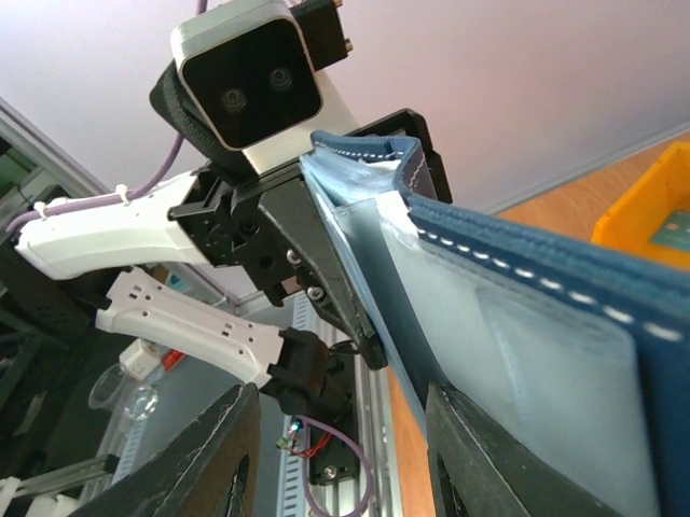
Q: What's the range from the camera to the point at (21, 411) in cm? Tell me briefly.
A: It's roughly 274.0 centimeters from the lens.
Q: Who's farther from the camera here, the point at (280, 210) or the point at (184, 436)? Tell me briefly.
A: The point at (280, 210) sits farther back.
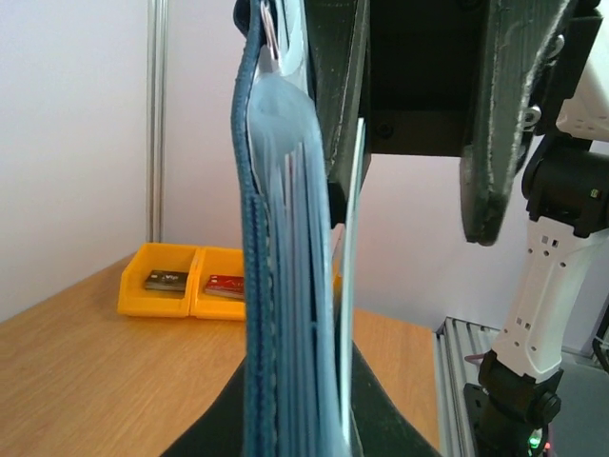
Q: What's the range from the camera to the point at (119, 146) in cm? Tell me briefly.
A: It's roughly 77.4 centimeters from the lens.
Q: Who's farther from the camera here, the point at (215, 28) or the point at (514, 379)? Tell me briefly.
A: The point at (215, 28) sits farther back.
